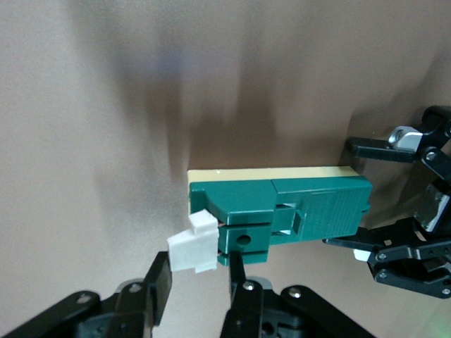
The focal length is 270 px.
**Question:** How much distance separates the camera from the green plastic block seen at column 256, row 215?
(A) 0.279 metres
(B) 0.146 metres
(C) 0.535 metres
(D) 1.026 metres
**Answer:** (B) 0.146 metres

